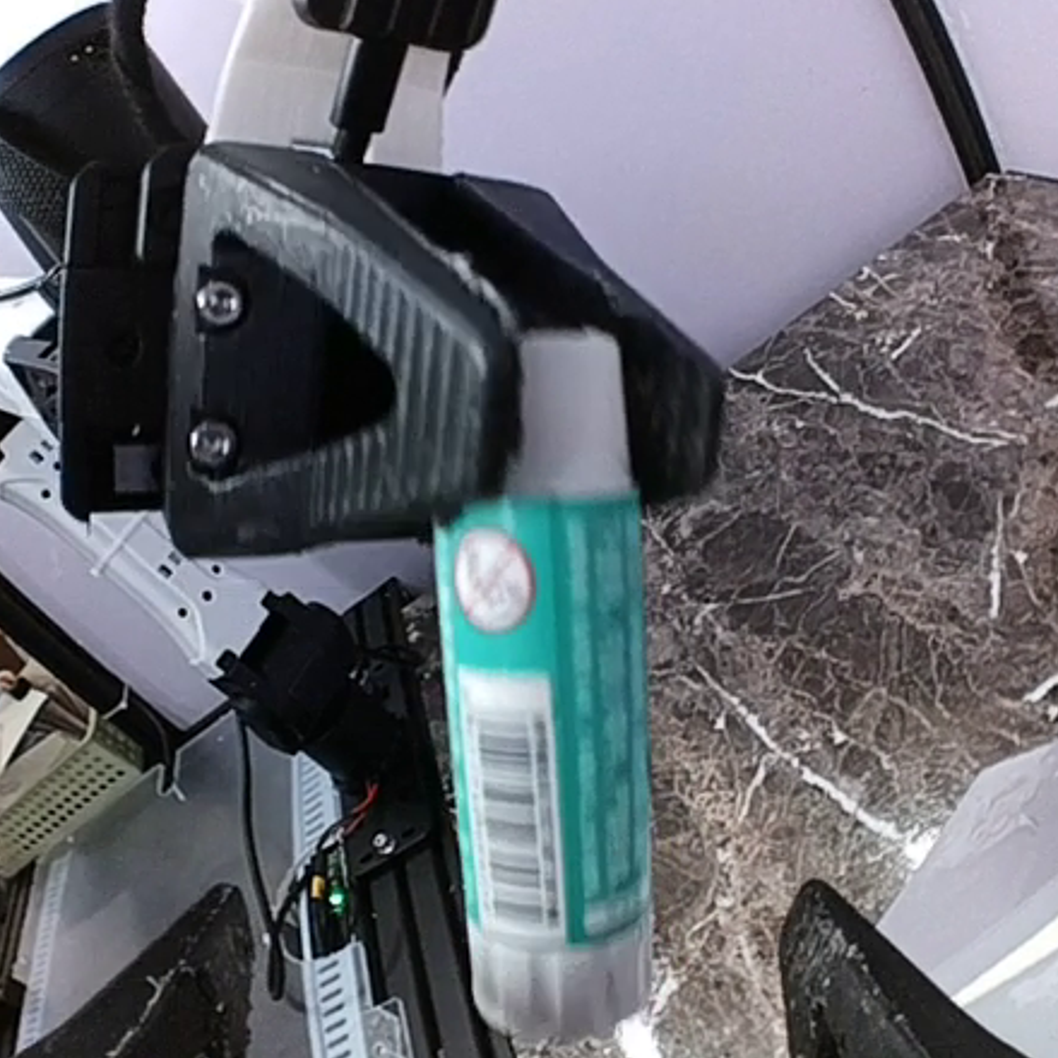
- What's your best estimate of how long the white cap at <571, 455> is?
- About 1.6 cm.
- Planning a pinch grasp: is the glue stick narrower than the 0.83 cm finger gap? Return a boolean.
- false
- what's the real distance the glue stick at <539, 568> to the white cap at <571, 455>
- It's about 1.1 cm.
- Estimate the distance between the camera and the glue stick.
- Approximately 7.6 cm.
